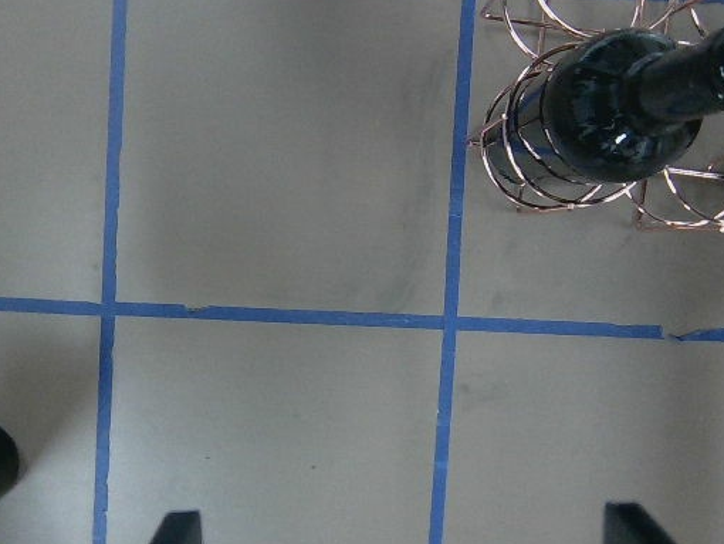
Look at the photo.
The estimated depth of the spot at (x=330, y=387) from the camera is 47 cm.
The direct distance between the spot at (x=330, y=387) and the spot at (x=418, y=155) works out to 18 cm.
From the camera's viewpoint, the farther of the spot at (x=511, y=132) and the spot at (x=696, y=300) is the spot at (x=696, y=300).
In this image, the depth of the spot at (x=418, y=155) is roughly 46 cm.
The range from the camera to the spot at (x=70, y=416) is 47 cm.
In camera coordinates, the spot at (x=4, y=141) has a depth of 46 cm.
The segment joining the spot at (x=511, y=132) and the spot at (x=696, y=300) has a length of 22 cm.
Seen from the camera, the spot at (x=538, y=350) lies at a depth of 47 cm.
